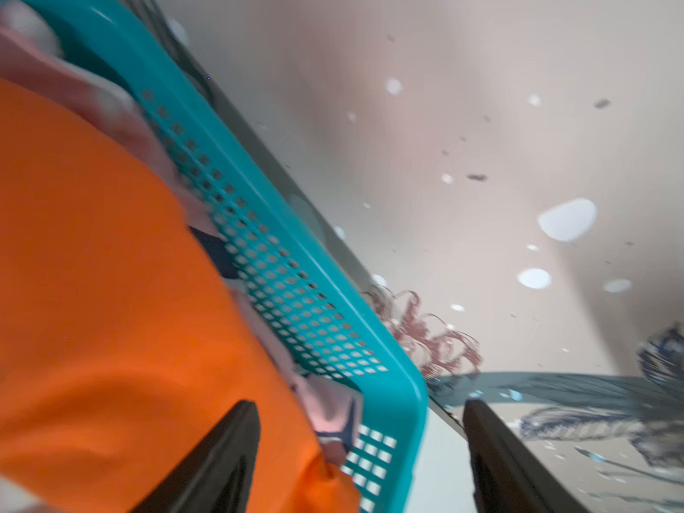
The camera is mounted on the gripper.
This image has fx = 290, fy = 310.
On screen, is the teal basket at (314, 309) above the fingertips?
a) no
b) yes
b
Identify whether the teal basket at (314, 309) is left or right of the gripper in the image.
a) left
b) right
a
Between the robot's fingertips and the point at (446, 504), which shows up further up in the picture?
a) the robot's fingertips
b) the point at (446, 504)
a
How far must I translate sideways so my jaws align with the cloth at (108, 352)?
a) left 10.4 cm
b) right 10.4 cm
a
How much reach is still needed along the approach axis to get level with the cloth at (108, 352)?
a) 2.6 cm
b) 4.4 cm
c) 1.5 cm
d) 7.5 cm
a
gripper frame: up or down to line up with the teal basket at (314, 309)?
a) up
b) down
b
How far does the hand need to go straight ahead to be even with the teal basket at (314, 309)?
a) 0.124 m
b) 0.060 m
a
